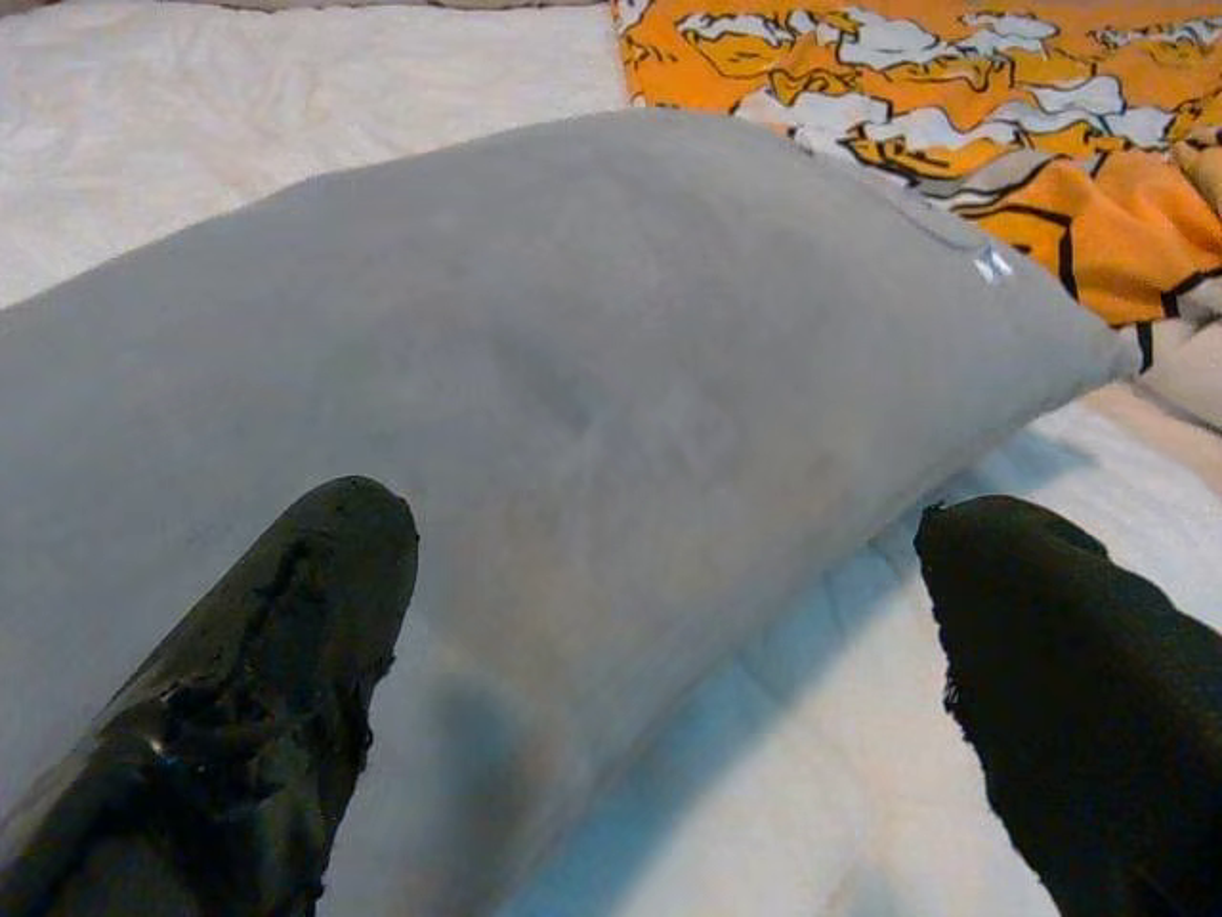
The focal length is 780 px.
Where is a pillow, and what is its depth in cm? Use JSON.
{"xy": [571, 384], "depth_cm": 17.6}
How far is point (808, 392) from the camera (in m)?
0.209
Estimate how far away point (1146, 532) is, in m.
0.322
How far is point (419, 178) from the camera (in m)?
0.226
